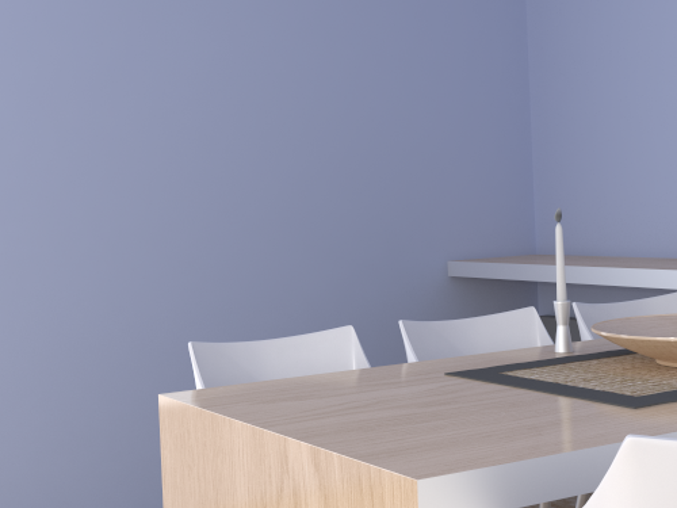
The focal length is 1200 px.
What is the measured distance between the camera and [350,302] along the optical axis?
4699mm

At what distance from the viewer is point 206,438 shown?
231cm

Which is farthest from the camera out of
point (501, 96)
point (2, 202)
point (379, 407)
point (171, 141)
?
point (501, 96)

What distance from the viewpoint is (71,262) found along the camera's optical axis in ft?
13.7

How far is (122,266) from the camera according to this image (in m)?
4.26

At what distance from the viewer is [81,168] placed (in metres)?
4.18

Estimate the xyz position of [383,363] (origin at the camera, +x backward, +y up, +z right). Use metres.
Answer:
(-4.78, -0.43, 0.18)

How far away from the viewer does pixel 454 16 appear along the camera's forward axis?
4.91m

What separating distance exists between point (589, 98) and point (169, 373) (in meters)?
1.97

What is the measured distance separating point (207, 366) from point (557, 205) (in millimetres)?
2519

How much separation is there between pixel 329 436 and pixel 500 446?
30 cm

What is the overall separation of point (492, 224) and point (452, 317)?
0.43m

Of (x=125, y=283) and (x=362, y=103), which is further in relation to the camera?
(x=362, y=103)

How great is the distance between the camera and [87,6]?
4.18 meters

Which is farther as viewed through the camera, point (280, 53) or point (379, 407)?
point (280, 53)

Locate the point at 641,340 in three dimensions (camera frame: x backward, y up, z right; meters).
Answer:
(-2.43, -0.18, 0.62)

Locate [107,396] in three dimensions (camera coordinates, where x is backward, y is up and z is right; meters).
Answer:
(-4.24, -0.49, -0.80)

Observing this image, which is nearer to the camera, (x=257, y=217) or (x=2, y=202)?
(x=2, y=202)

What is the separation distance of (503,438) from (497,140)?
3.25 m

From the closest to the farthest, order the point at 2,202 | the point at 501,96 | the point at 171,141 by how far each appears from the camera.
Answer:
the point at 2,202
the point at 171,141
the point at 501,96

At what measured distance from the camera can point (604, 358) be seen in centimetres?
273

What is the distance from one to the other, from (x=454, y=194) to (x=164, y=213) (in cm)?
126

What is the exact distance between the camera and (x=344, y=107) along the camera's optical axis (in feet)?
15.3
